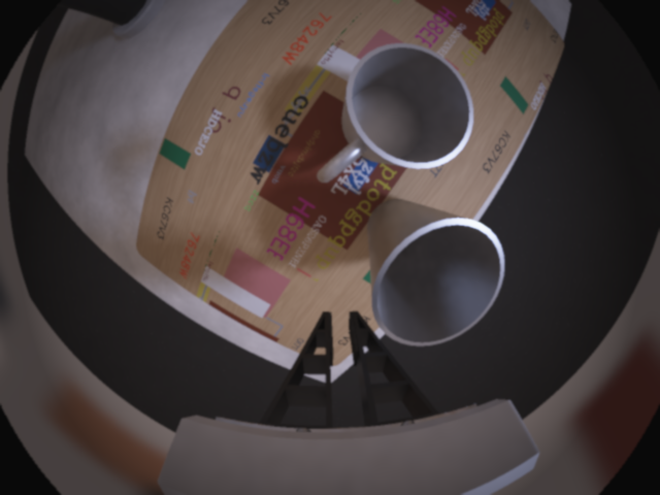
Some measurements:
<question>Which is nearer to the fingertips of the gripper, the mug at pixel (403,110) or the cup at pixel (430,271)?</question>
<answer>the cup</answer>
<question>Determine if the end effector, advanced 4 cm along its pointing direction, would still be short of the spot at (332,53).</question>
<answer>yes</answer>
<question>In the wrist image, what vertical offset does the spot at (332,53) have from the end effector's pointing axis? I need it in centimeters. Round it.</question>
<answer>up: 20 cm</answer>
